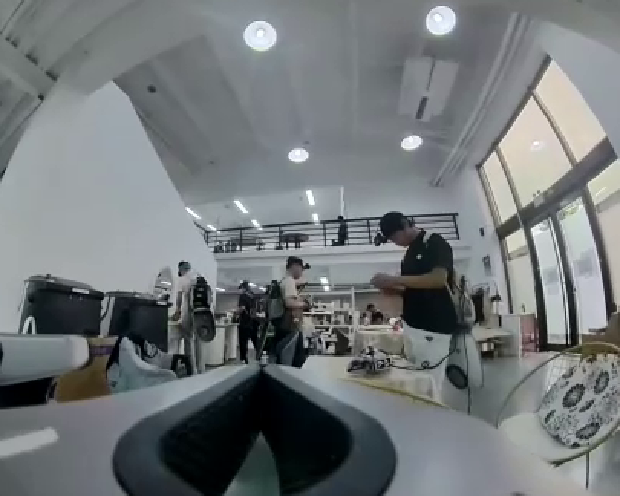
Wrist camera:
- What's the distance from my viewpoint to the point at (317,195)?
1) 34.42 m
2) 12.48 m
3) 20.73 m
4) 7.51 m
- 4
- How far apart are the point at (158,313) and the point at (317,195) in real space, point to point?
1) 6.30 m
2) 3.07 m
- 1
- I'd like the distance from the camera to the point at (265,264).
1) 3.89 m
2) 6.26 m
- 2
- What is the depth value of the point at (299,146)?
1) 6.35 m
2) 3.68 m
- 1
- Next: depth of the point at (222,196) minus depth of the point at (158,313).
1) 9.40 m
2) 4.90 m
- 2
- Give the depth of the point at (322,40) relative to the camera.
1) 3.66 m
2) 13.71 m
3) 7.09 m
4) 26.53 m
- 1
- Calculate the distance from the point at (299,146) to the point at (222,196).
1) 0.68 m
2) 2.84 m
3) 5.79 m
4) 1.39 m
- 2
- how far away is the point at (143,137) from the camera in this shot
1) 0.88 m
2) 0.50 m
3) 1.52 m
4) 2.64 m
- 4
